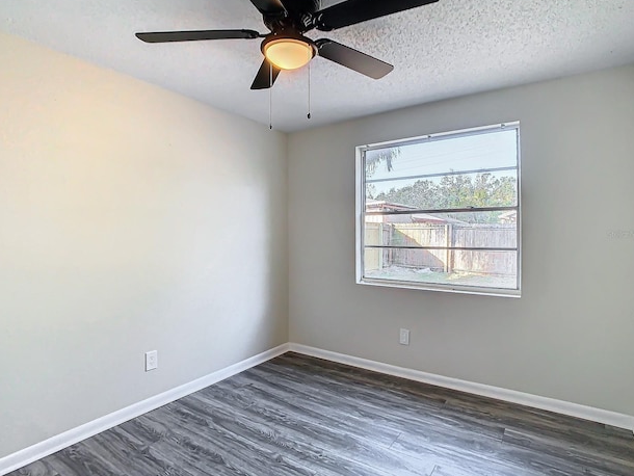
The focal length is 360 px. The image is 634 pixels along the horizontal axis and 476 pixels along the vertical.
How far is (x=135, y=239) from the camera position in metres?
2.50

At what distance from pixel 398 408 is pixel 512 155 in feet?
6.83

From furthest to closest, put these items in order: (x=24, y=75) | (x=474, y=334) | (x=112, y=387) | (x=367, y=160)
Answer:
(x=367, y=160), (x=474, y=334), (x=112, y=387), (x=24, y=75)

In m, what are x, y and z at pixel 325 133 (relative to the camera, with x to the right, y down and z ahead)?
(0.09, -1.06, 3.58)

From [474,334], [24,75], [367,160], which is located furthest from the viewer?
[367,160]

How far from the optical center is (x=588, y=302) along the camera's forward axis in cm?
241

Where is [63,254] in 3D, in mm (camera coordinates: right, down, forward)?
(-1530, 97, 2135)

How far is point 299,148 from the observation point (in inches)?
148

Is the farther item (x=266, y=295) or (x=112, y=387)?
(x=266, y=295)

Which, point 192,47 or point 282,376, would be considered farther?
point 282,376

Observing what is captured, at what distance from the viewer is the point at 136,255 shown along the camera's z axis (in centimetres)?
250

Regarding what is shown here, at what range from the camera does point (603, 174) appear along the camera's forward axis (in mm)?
2359

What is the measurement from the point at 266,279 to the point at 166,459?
1.83m

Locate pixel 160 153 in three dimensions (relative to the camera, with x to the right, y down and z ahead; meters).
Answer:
(-1.17, -0.64, 2.64)

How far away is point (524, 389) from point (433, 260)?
1140mm

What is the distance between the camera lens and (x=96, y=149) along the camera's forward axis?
2.28m

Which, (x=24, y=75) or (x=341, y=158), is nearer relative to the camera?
(x=24, y=75)

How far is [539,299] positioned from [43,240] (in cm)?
327

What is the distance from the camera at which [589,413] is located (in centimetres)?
242

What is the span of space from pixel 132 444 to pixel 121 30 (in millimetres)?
2381

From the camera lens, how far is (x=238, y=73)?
241 cm

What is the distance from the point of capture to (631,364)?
7.56ft

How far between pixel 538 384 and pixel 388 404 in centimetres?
109
